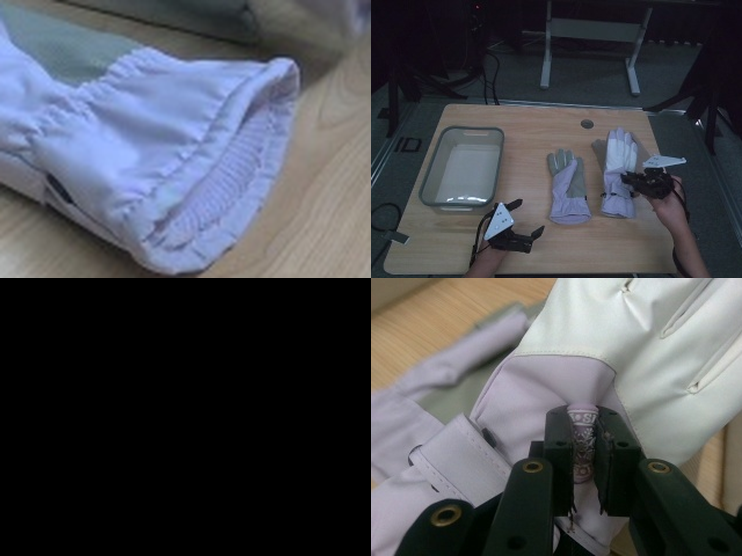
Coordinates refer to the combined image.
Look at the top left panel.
So how far away from us is the point at 50,243 in this picture, in millimetres? Answer in JSON. -> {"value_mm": 182}
From the camera, how far is the point at 251,174, in millimetres? Answer in JSON. -> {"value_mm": 209}
From the camera, how far is the point at 298,139, in millimetres? Answer in JSON. -> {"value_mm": 272}
Range to the point at 234,86, in millimetres? Answer in JSON. -> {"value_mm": 198}
